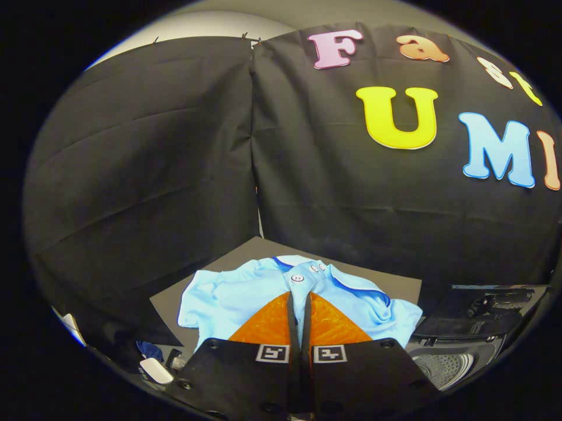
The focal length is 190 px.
Q1. Calculate the distance from the surface at <176, 296> to the dark mat at <170, 304>. Reply in plain English.
A1. Estimated: 26 mm.

Q2. Calculate the distance from the surface at <384, 248> to the surface at <414, 273>. Reply in plain English.
A2. Estimated: 219 mm.

Q3. Calculate the distance from the surface at <287, 212> to the surface at <374, 170>. Reply in plain English.
A3. Estimated: 434 mm.

